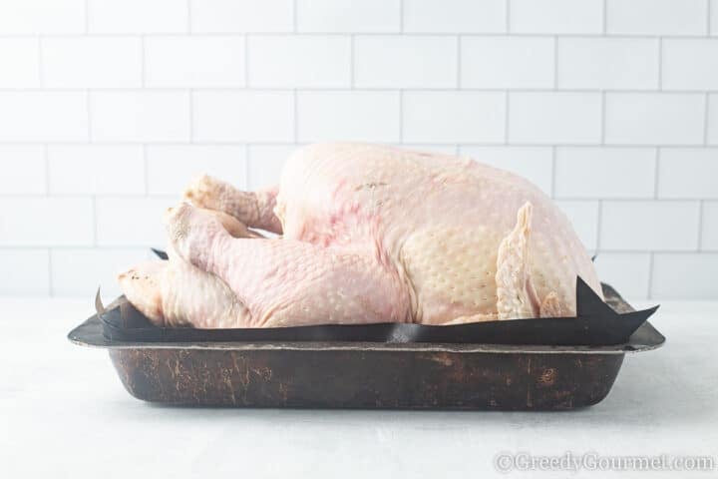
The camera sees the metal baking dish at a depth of ninety-two centimetres.
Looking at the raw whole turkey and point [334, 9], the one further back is point [334, 9].
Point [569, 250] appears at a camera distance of ninety-seven centimetres.
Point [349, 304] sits ninety-four centimetres from the camera.
